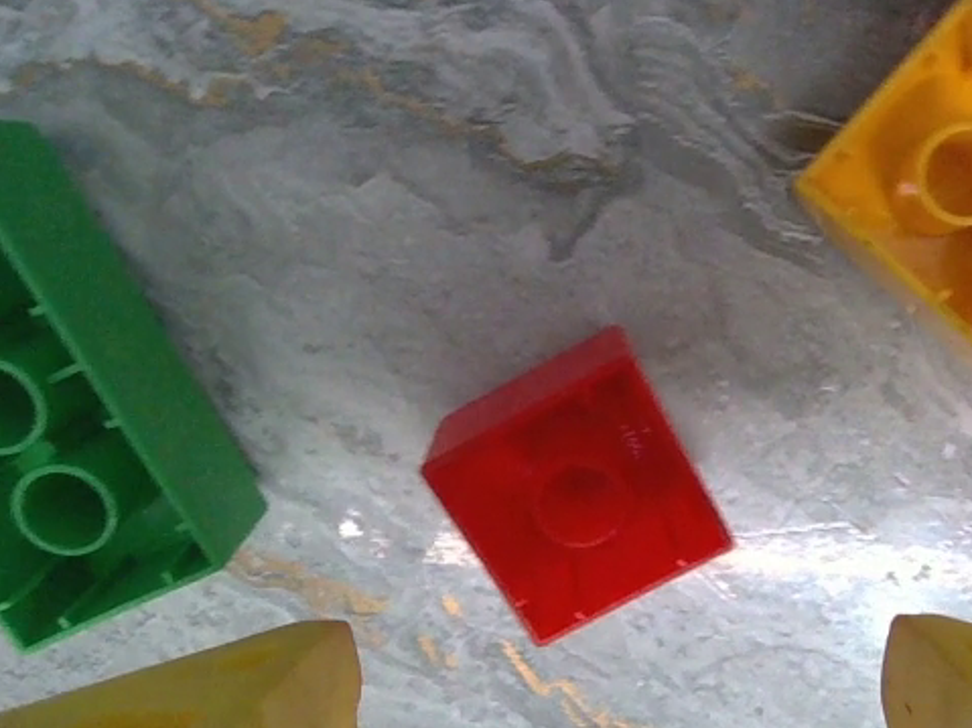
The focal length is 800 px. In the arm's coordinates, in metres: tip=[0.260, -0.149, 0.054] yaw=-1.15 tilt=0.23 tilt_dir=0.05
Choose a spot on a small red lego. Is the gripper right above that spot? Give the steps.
Small red lego: pixel (563, 475)
Where the gripper would land: (605, 584)
Error right in the image ≈ -0.006 m
Error up in the image ≈ 0.017 m
Image right, in the arm's axes = (cos(yaw), sin(yaw)) = (cos(-1.15), sin(-1.15)) = (0.408, -0.913)
Image up, in the arm's axes = (-sin(yaw), cos(yaw)) = (0.913, 0.408)
Move = error right × image right + error up × image up = -0.006 × (0.408, -0.913) + 0.017 × (0.913, 0.408) = (0.013, 0.012) m
Target = tip + move = (0.260, -0.149) + (0.013, 0.012) = (0.273, -0.137) m
Length of the move = √(0.013² + 0.012²) = 0.018 m
Lined up (within 0.02 m)? 0.018 < 0.02, so yes
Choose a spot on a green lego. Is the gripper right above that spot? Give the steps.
Green lego: pixel (102, 489)
Where the gripper would land: (605, 584)
Error right in the image ≈ -0.066 m
Error up in the image ≈ 0.016 m
Image right, in the arm's axes = (cos(yaw), sin(yaw)) = (cos(-1.15), sin(-1.15)) = (0.408, -0.913)
Image up, in the arm's axes = (-sin(yaw), cos(yaw)) = (0.913, 0.408)
Move = error right × image right + error up × image up = -0.066 × (0.408, -0.913) + 0.016 × (0.913, 0.408) = (-0.012, 0.067) m
Target = tip + move = (0.260, -0.149) + (-0.012, 0.067) = (0.248, -0.082) m
Length of the move = √((-0.012)² + 0.067²) = 0.068 m
Lined up (within 0.02 m)? 0.068 ≥ 0.02, so no
